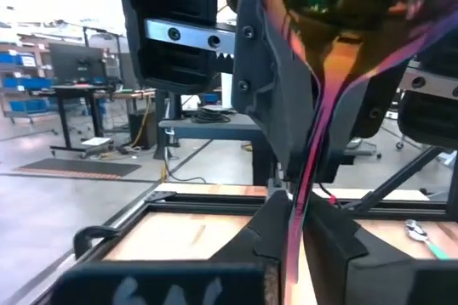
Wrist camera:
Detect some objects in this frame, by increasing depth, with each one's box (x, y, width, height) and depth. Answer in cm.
- spoon with green handle: [405, 220, 45, 40]; 57.3 cm
- dark floor mat: [15, 158, 126, 21]; 335.4 cm
- black standing desk: [49, 85, 59, 71]; 348.3 cm
- black computer monitor: [49, 43, 57, 41]; 349.4 cm
- blue storage bin: [2, 77, 17, 11]; 426.4 cm
- blue storage bin: [20, 78, 31, 11]; 437.6 cm
- blue storage bin: [9, 99, 39, 14]; 449.3 cm

